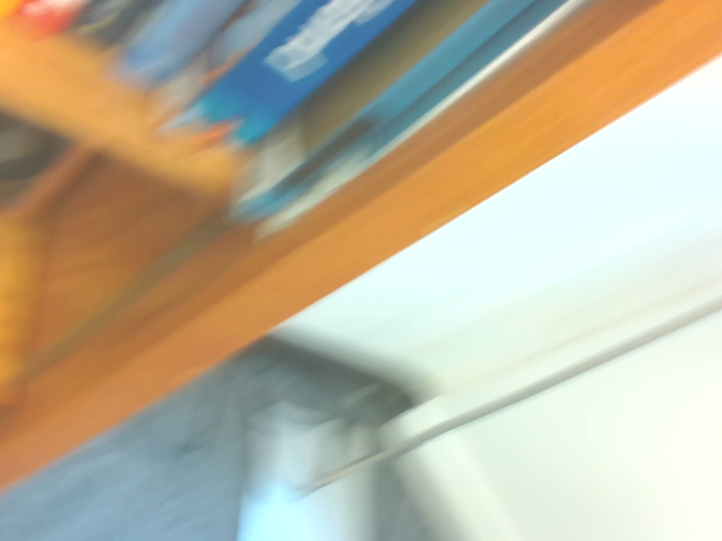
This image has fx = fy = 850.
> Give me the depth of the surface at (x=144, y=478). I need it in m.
It's about 1.025 m away.
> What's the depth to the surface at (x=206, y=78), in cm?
Estimated at 36.7 cm.
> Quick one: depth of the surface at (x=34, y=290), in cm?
It's roughly 58.7 cm from the lens.
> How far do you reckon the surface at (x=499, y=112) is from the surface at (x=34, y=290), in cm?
About 39.0 cm.
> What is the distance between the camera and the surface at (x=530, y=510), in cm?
I'd estimate 120.9 cm.
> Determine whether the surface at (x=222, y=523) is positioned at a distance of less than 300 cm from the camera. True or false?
True.
